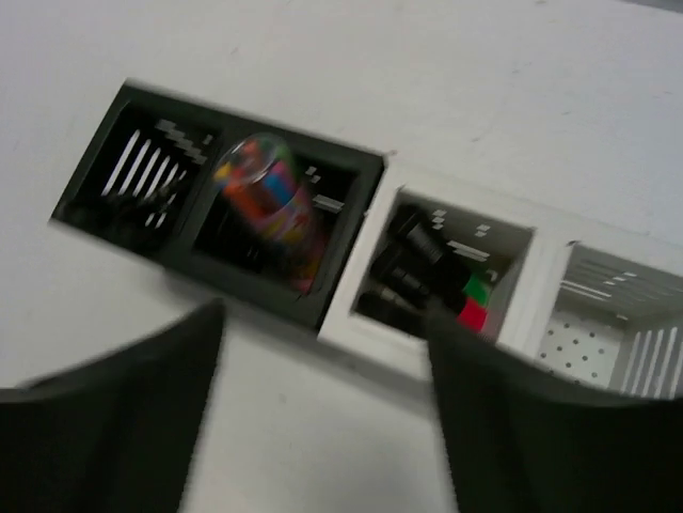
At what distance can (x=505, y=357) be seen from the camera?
0.312 feet

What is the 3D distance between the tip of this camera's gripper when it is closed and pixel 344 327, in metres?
0.070

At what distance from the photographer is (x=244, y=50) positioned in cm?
43.3

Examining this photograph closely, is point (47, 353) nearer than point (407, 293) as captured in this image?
No

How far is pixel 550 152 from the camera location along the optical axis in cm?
35.5

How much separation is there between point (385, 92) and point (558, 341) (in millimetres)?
264

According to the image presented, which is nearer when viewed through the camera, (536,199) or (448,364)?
(448,364)

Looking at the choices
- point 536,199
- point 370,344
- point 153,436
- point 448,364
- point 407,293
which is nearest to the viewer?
point 153,436

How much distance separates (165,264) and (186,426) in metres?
0.150

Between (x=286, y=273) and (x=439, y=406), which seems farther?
(x=286, y=273)

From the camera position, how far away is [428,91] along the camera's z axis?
15.27 inches

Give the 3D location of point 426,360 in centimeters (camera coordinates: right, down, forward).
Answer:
(4.2, 4.8, 20.6)

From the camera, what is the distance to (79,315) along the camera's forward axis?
1.274 ft

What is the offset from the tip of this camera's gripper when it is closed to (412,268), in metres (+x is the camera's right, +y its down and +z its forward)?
(0.047, -0.013, 0.095)

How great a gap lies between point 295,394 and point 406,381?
0.090 metres

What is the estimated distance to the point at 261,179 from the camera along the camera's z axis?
222 mm

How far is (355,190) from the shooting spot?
234 millimetres

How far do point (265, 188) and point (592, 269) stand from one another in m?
0.182

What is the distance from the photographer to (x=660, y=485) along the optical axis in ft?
0.147

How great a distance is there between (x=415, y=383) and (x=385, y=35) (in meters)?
0.329

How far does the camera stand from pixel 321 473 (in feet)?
1.055

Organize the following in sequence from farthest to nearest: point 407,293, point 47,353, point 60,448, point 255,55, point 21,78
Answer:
point 21,78, point 255,55, point 47,353, point 407,293, point 60,448

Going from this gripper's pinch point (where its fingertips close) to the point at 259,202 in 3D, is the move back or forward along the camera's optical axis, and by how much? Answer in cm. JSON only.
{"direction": "forward", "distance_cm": 8.0}

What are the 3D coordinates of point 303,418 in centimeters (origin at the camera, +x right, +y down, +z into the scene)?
(-3.1, 12.4, 33.4)

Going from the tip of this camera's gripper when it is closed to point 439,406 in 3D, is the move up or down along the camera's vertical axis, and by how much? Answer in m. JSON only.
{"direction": "down", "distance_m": 0.027}

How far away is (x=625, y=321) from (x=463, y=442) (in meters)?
0.251

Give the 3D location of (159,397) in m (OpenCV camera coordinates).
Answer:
(-0.043, 0.031, 0.097)
